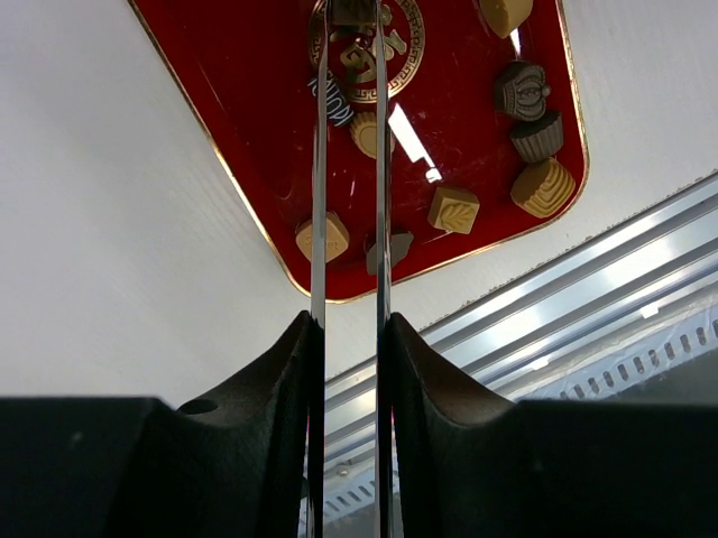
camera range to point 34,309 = 27.3 cm
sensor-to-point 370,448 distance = 34.2 cm
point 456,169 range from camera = 23.9 cm
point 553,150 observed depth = 22.1 cm
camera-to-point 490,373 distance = 31.1 cm
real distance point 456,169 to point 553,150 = 4.9 cm
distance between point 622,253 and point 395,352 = 22.4 cm
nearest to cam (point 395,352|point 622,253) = point 395,352
